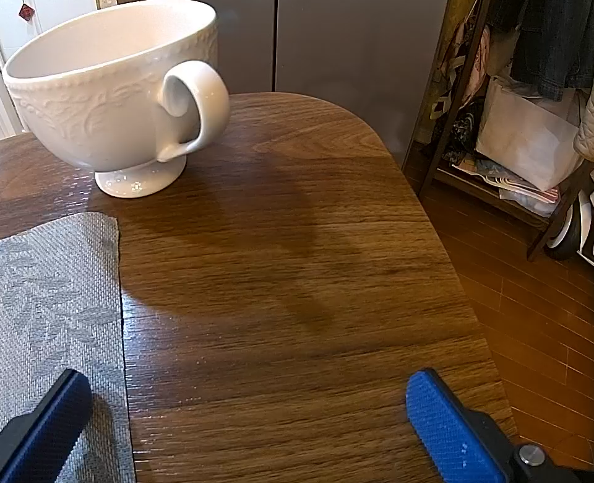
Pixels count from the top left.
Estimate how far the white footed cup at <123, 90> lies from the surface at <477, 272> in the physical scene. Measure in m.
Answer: Straight line: 1.249 m.
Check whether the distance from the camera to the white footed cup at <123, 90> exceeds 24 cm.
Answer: No.
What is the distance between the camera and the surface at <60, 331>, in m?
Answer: 0.113 m from the camera.
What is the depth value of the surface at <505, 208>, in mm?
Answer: That's 1161 mm.
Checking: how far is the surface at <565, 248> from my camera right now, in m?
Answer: Depth: 1.114 m.
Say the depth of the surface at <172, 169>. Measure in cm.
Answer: It's about 16.0 cm away.
